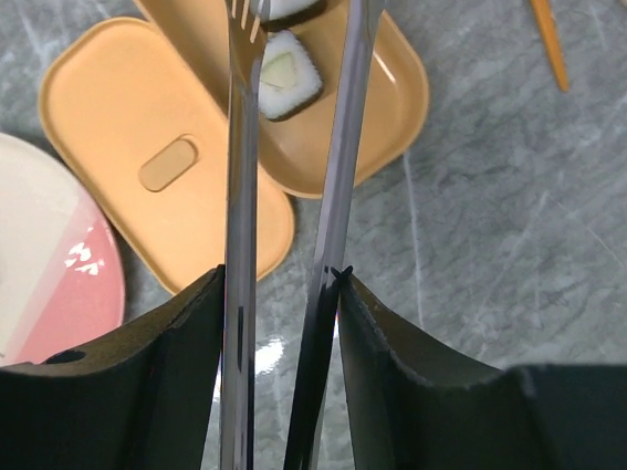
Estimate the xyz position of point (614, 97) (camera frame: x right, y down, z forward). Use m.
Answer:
(0.181, -0.083, 0.263)

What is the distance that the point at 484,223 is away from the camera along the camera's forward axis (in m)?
0.28

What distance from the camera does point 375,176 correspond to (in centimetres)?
27.6

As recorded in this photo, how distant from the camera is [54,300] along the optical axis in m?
0.29

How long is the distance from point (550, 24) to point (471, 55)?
4.5 centimetres

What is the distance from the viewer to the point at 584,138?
267 millimetres

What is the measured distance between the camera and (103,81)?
0.27m

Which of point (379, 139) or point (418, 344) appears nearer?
point (418, 344)

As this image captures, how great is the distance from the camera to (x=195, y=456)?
0.352 feet

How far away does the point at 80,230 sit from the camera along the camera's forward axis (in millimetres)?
281

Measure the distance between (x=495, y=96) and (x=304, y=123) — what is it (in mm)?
118

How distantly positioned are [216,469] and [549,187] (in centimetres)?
30.0

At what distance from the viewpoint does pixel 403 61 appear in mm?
241

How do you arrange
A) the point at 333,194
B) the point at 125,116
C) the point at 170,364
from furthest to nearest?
the point at 125,116
the point at 333,194
the point at 170,364

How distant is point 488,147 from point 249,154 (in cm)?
18.3

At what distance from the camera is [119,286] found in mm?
282

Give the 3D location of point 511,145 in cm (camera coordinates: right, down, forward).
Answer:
(12.2, -5.6, 27.0)

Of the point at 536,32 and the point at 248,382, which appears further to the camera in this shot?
the point at 536,32

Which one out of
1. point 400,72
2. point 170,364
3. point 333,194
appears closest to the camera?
point 170,364

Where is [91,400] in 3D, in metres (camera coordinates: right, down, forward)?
(-0.028, 0.021, 0.054)

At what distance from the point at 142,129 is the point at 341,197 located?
0.625ft

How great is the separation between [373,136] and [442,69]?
5.9 cm

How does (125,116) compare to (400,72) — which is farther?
(125,116)
